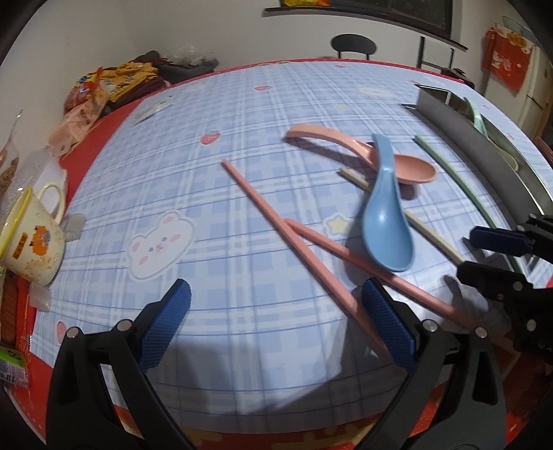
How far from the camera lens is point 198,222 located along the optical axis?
156mm

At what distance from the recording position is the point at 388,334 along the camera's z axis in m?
0.076

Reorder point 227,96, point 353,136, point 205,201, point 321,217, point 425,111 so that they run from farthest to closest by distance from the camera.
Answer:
1. point 227,96
2. point 425,111
3. point 353,136
4. point 205,201
5. point 321,217

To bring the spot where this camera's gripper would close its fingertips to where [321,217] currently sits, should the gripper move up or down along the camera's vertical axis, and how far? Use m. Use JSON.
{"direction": "up", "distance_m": 0.038}

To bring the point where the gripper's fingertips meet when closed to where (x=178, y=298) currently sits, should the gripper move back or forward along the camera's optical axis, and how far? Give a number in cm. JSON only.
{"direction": "back", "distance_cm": 3.3}

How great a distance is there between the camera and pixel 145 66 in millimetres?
597

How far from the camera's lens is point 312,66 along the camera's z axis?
38.0 cm

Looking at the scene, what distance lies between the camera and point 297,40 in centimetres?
86.9

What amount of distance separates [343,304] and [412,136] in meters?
0.213

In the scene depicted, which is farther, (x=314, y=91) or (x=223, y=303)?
(x=314, y=91)

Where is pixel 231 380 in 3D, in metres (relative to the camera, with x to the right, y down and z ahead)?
(-0.025, 0.087, 0.092)

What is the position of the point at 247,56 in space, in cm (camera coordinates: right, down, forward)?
(-16.1, -92.7, 92.4)

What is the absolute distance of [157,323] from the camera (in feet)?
0.241

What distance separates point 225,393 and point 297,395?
0.129 ft

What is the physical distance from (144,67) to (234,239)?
0.966 m

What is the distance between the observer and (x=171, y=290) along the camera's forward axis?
0.096 m

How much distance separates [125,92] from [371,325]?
84.5 centimetres

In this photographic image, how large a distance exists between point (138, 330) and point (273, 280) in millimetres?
82

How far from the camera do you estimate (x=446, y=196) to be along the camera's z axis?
14.6cm

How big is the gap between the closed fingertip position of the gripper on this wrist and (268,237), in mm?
28

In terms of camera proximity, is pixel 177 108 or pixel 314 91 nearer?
pixel 314 91

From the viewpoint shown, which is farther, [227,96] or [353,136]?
[227,96]

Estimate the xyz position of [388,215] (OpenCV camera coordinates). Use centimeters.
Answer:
(7.5, -0.5, 13.0)

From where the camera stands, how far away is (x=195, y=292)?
124mm

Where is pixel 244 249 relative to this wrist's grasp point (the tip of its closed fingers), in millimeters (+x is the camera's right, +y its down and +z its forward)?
(-21, -17, 9)

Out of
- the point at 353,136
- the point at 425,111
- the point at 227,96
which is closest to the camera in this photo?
the point at 353,136

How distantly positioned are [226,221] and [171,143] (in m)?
0.159
